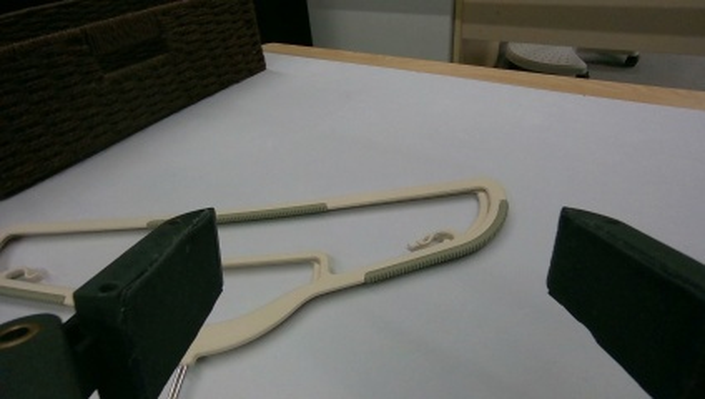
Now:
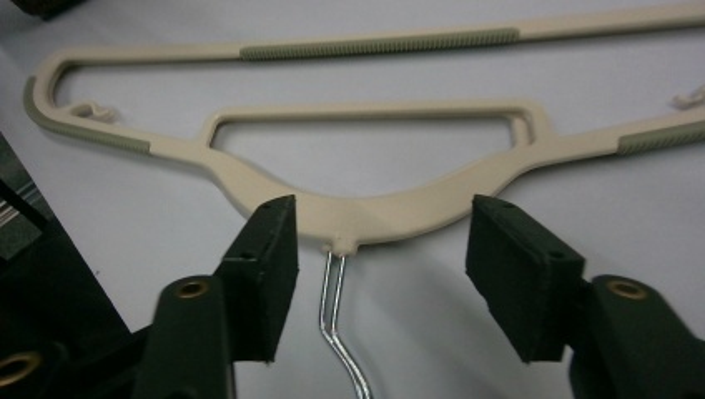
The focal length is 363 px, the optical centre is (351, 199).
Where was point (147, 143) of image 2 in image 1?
[62, 296]
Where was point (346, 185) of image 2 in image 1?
hidden
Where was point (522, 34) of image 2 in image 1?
[329, 206]
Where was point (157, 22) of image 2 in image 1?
[91, 201]
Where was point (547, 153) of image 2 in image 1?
[328, 285]
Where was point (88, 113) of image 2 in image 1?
[19, 276]
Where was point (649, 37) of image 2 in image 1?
[404, 205]
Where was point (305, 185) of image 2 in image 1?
hidden
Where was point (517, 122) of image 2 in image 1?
[316, 265]
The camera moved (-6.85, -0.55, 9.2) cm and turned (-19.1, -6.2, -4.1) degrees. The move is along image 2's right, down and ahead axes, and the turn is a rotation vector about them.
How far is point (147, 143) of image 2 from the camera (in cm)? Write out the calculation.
Same point in image 1: (62, 296)
Lens distortion: small
Without the rotation = (62, 296) rotated by (19.1, 6.2, 4.1) degrees = (125, 153)
Shift in x = 125 - 147 = -22 px
Pixels from centre = 125 - 351 = -226 px
Depth = (focal length * move right - pixels from centre * move ahead) / shift = (363 * (-6.85) - (-226) * 9.2) / (-22) = (-2486.55 - (-2079.2)) / (-22) = -407.35 / (-22) = 18.5 cm
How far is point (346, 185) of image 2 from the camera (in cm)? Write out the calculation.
Same point in image 1: hidden, so can't triangulate
Depth: about 15.4 cm
